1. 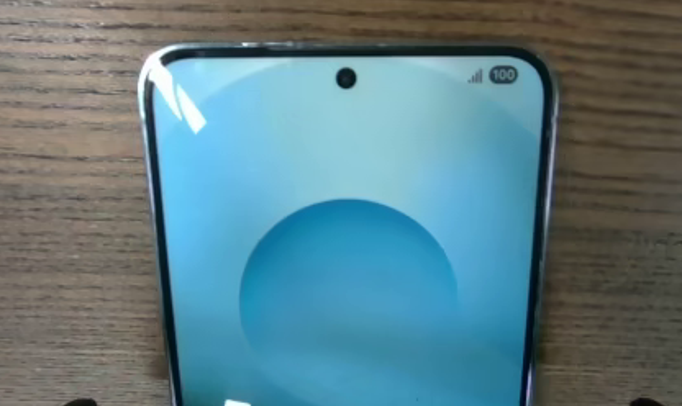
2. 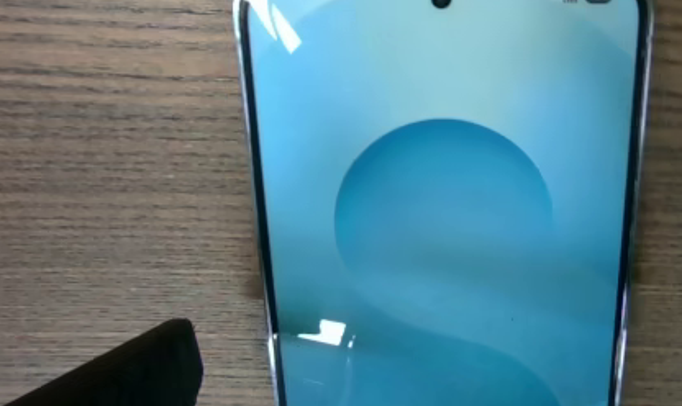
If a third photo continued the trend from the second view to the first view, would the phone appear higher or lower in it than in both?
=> Lower.
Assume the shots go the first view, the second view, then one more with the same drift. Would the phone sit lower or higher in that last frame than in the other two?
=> Higher.
